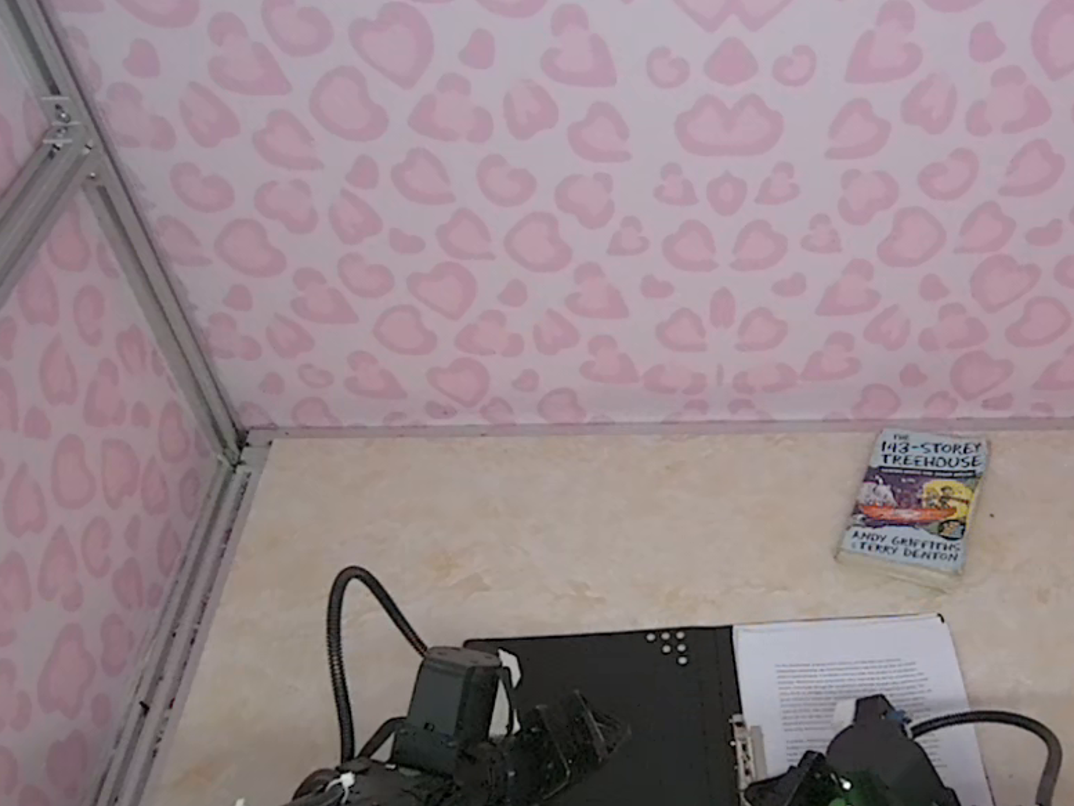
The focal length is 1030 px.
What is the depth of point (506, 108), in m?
0.973
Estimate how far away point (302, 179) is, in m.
1.019
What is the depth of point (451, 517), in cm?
116.6
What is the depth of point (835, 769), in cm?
72.7
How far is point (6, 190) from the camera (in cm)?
87.3
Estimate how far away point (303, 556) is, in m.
1.121
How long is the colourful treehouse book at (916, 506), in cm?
20.6
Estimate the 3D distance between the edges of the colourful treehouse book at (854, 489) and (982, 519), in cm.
13.9
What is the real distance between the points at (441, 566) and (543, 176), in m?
0.418
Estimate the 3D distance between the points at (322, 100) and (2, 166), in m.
0.272
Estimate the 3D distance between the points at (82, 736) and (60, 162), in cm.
52.9
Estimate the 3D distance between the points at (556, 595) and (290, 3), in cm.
60.0
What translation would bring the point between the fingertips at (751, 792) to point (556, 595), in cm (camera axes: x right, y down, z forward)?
-19.2, -16.2, 17.5
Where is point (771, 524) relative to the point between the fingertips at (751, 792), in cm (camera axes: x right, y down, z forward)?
4.2, -23.6, 23.5
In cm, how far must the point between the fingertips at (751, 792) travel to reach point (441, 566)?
42.0
